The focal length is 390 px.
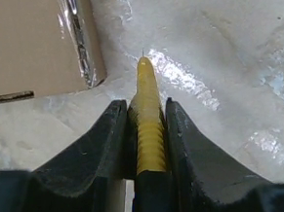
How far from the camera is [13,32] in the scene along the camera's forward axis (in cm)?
24.8

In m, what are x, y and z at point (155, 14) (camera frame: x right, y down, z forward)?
(0.009, -0.062, 0.253)

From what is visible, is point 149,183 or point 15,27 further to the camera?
point 15,27

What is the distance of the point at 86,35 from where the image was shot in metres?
0.239

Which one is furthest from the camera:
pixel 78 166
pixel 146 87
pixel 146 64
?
pixel 146 64

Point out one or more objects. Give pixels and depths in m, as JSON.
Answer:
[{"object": "yellow-tipped cutter", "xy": [149, 115], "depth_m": 0.130}]

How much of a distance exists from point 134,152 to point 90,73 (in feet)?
0.443

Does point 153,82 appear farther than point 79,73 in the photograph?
No

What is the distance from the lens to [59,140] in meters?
0.302

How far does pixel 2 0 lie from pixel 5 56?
3.7 cm

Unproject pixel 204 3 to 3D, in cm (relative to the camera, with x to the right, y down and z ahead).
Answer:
(4.0, -6.7, 24.2)

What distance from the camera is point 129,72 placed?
0.271 meters

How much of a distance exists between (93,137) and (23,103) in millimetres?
212

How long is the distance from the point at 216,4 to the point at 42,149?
0.175 meters

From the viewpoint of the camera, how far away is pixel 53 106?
11.61 inches

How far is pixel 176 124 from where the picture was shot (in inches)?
4.46

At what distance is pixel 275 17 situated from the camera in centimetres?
23.3

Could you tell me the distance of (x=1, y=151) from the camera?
32.1 centimetres
